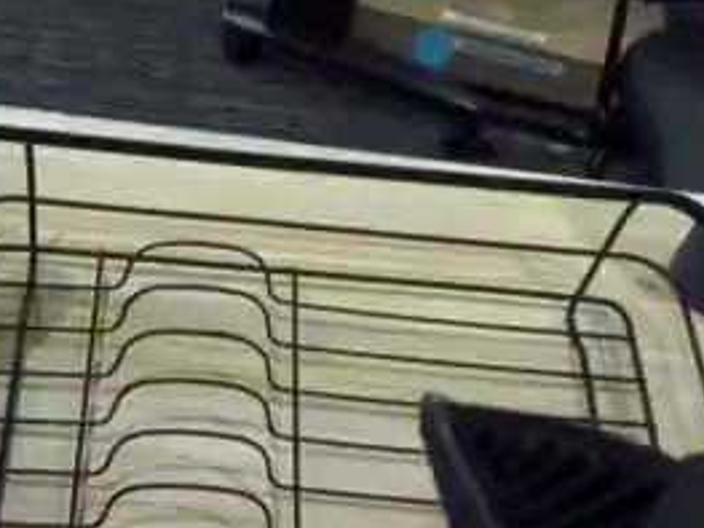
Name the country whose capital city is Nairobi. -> Nairobi is the capital city of Kenya.
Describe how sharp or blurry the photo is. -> The photo is somewhat blurry and low in detail.
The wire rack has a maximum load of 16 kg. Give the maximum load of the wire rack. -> The maximum load of the wire rack is 16 kg.
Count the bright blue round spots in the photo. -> There is one bright blue round spot.
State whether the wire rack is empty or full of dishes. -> Empty
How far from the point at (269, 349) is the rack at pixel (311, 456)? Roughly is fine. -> approximately 3 inches
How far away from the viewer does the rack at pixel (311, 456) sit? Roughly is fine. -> approximately 20 inches
